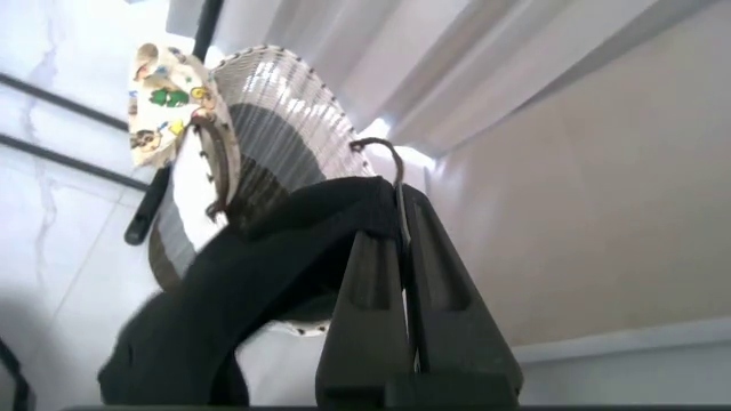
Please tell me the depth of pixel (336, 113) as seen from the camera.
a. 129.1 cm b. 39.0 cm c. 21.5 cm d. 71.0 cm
d. 71.0 cm
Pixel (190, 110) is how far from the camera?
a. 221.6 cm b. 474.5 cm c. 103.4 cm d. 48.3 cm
d. 48.3 cm
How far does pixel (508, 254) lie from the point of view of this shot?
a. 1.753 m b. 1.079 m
b. 1.079 m
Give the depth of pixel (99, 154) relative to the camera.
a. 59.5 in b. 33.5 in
b. 33.5 in
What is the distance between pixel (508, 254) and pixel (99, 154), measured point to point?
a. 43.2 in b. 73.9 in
a. 43.2 in
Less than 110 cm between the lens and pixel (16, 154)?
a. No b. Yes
b. Yes
